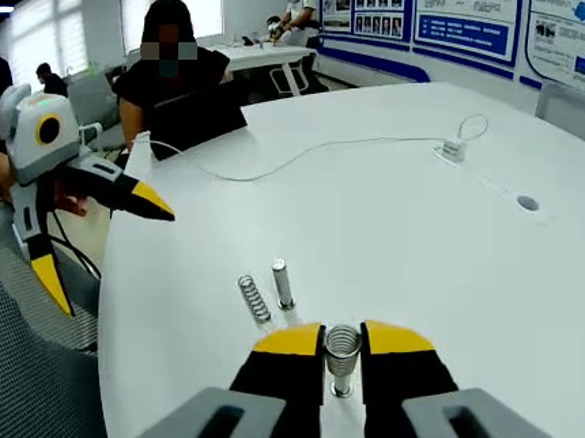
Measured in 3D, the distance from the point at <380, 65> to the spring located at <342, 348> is 355.4 cm.
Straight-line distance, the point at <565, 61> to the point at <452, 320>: 209.9 cm.
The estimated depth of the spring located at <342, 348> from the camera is 11.5 cm.
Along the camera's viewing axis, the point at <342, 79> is 388.0 cm out.
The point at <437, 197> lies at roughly 37.0 cm from the camera.
